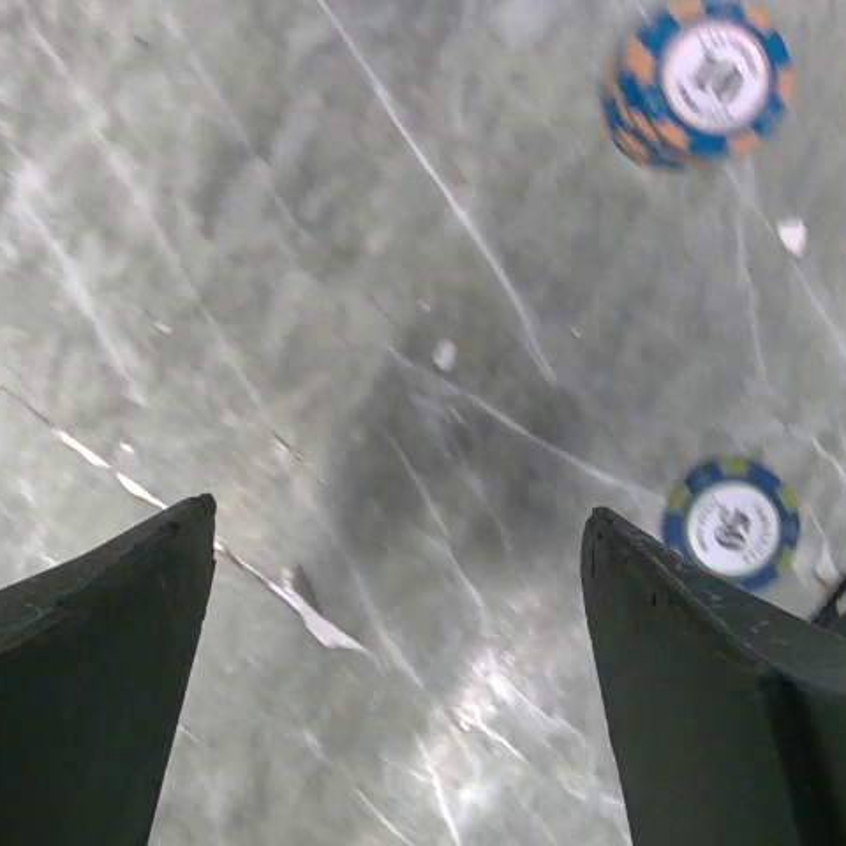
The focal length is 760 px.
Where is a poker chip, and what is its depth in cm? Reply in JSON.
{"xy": [734, 506], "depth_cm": 22.3}
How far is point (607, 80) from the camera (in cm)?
21.8
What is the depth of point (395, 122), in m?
0.218
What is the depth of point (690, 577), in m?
0.104
